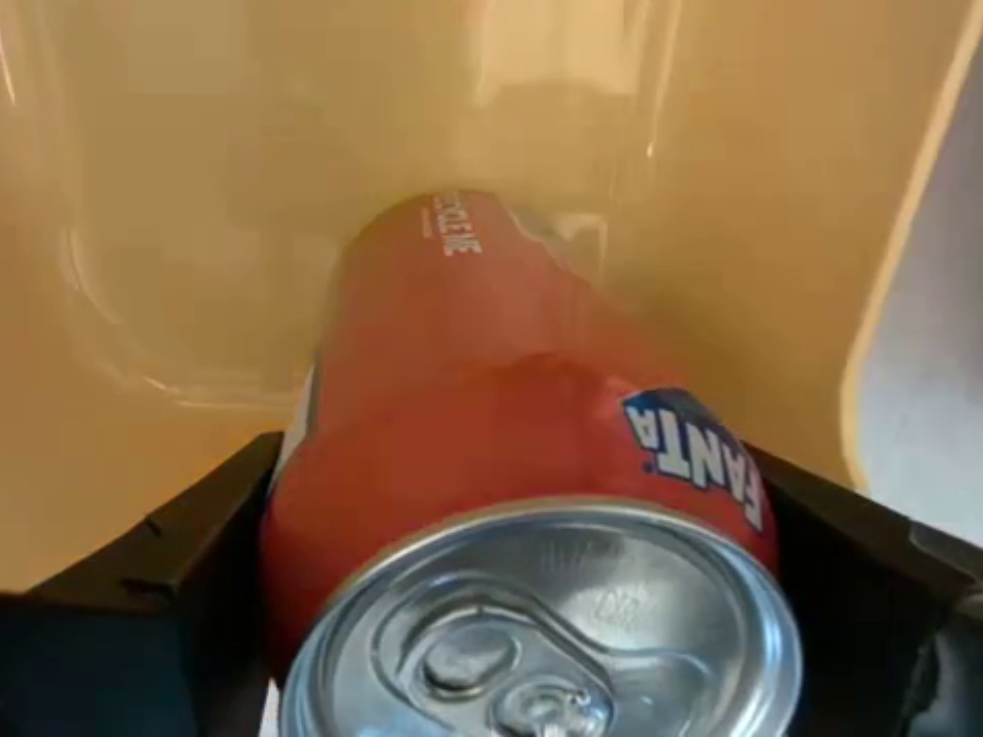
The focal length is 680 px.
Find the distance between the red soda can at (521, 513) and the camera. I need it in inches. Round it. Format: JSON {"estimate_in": 2}
